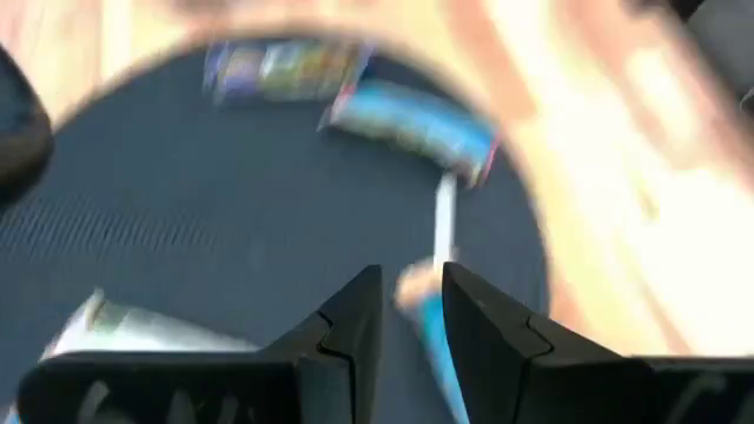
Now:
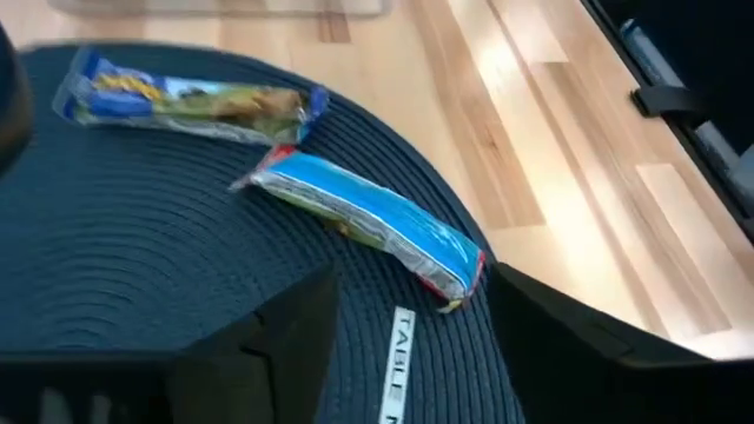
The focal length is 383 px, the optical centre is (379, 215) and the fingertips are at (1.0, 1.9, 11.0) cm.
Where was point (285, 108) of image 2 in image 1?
[343, 63]
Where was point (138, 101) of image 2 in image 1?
[248, 79]
